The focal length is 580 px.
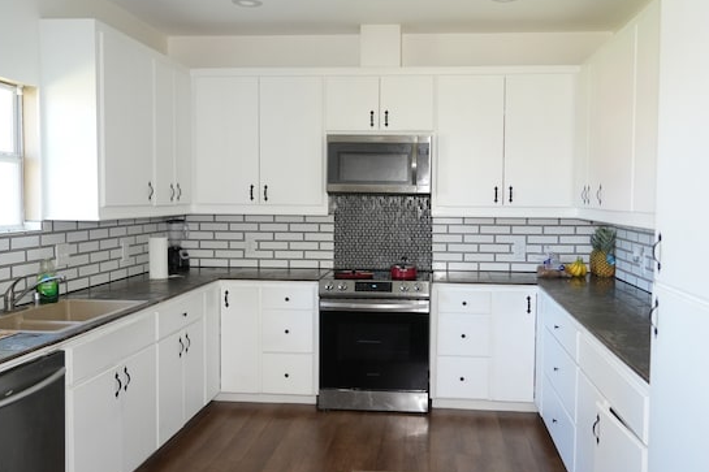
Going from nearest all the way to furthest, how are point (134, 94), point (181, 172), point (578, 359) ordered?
1. point (578, 359)
2. point (134, 94)
3. point (181, 172)

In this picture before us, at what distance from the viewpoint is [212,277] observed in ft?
13.1

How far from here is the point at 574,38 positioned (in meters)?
4.07

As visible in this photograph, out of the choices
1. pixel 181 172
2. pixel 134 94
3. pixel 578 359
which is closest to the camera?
pixel 578 359

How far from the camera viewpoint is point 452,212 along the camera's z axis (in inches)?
157

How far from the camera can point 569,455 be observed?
2816 mm

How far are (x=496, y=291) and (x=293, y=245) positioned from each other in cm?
156

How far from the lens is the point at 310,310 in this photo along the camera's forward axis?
3.94 meters

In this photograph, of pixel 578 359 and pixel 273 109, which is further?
pixel 273 109

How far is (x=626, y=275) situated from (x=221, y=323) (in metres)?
2.73

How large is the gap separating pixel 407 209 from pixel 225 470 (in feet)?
7.03

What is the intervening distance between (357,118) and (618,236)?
1987 mm

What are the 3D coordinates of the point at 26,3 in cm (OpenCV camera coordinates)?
(-161, -115, 289)

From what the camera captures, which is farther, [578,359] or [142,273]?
[142,273]

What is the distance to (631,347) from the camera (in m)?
2.14

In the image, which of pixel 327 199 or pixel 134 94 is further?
pixel 327 199

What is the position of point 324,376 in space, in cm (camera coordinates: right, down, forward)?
(-20, 94, 389)

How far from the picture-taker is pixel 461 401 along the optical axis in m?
3.90

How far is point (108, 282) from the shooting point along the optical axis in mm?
3653

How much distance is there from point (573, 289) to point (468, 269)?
36.3 inches

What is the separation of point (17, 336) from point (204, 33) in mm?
2765

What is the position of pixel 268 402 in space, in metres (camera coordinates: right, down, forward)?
(-0.60, 1.16, 4.07)

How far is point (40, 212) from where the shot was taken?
298cm
